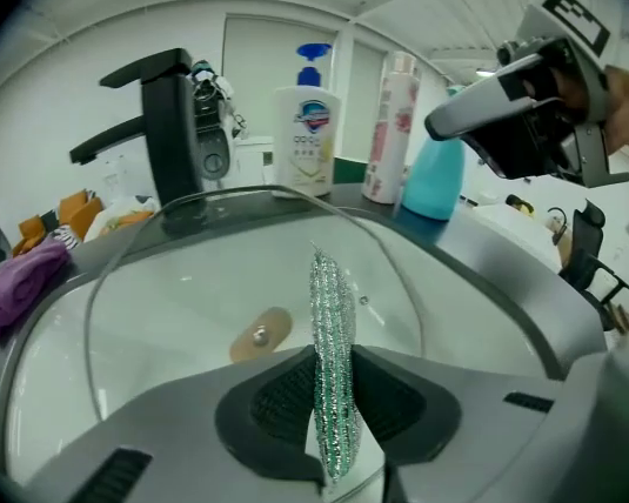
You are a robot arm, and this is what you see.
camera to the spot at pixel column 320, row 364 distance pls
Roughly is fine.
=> Its depth is about 9 centimeters.
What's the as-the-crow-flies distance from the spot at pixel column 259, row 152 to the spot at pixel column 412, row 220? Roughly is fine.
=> ~216 centimeters
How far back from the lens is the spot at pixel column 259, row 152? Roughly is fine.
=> Roughly 189 centimeters from the viewpoint.
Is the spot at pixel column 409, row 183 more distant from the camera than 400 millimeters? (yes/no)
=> no
